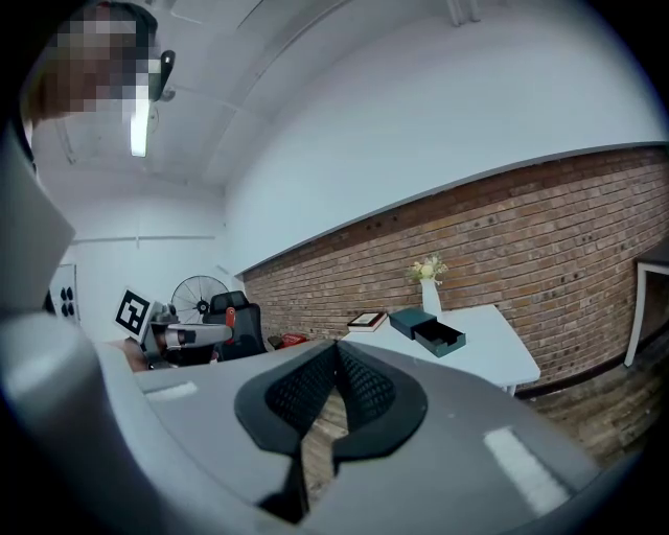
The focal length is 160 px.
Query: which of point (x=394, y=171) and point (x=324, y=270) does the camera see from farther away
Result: point (x=324, y=270)
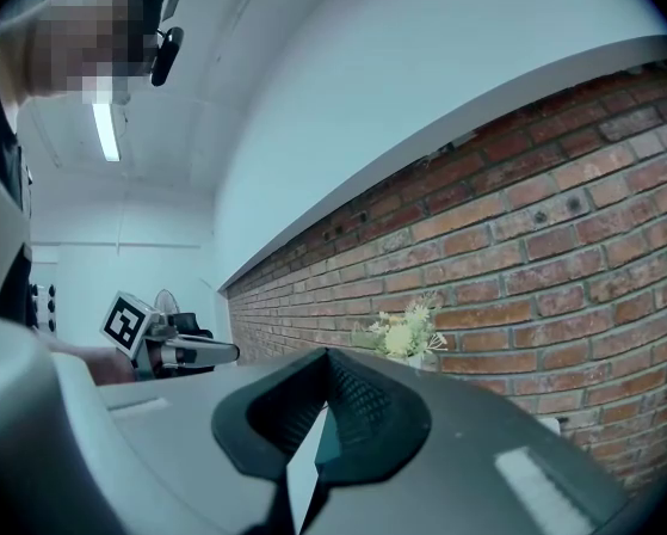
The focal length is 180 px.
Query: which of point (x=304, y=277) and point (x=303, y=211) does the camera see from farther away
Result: point (x=304, y=277)
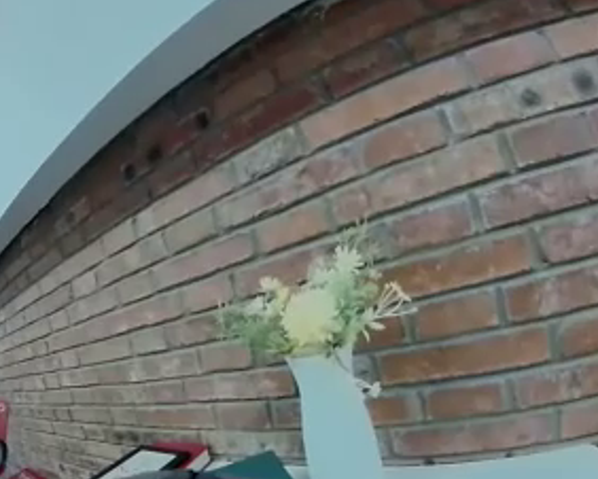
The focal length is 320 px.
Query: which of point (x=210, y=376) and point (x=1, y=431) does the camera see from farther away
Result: point (x=210, y=376)
